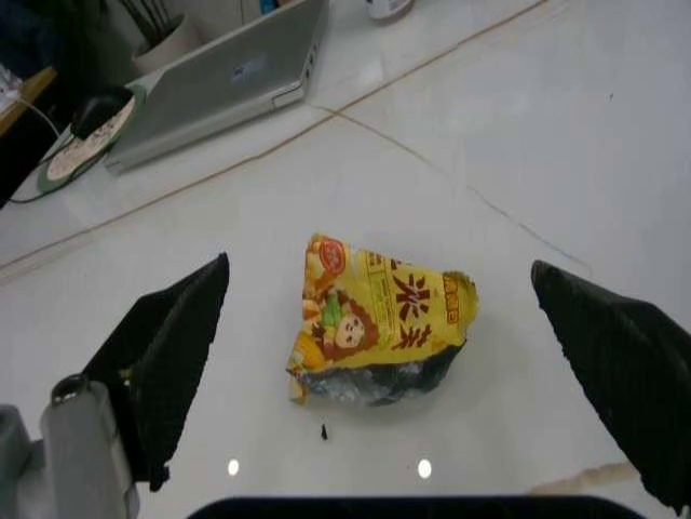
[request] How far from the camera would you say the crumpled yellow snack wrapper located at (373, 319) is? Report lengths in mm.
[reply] 188
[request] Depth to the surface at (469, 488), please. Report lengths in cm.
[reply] 15
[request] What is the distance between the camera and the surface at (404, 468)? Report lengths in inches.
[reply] 7
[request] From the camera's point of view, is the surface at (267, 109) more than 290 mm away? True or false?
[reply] True
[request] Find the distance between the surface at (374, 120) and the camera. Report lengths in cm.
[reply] 31
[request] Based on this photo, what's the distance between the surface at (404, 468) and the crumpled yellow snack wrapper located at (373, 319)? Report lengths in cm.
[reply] 6
